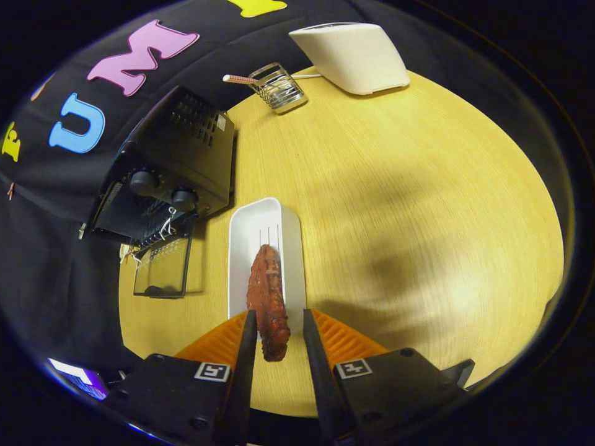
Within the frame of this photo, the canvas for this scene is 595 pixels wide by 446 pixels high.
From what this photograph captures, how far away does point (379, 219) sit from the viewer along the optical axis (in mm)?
196

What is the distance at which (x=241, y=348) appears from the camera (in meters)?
0.084

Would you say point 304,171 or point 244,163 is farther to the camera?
point 244,163

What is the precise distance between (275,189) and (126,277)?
0.671 metres

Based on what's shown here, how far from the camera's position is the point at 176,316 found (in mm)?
294

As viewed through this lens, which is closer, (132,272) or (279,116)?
(279,116)

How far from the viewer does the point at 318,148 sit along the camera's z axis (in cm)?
27.0

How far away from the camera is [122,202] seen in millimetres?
363

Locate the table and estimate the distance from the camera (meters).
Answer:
[400, 186], 0.195 meters

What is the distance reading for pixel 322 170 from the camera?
25.2 cm

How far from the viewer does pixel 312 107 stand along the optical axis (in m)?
0.313

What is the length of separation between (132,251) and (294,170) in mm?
431

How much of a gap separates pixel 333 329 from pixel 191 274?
0.935 feet

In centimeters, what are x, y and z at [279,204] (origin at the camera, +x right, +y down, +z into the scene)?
(-1.8, -2.2, 20.7)

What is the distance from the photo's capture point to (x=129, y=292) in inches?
17.87

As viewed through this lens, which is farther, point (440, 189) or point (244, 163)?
point (244, 163)

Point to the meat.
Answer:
[267, 297]

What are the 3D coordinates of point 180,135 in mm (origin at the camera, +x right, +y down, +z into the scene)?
(-164, -149, 232)

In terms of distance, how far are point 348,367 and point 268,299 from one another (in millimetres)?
105

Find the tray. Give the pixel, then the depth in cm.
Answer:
(260, 223), 25.2 cm
